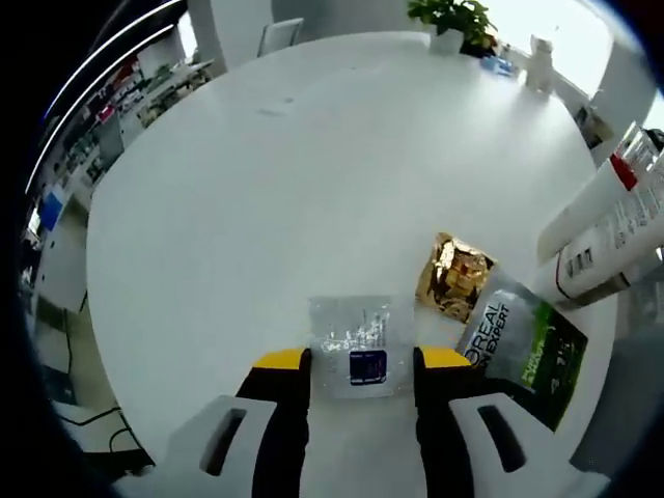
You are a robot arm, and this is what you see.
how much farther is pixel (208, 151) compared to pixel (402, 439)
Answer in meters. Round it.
0.13 metres.
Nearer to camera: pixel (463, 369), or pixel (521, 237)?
Pixel (463, 369) is nearer the lens.
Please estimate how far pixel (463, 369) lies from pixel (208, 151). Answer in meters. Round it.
The distance is about 0.35 metres.
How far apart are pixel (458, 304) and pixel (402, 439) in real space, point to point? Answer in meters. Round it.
It comes to 0.10 metres.
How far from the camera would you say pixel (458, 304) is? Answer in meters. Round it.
Looks like 0.14 metres.
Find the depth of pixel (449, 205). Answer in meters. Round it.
That's 0.18 metres.
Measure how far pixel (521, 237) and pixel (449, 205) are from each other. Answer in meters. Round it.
Looks like 0.08 metres.
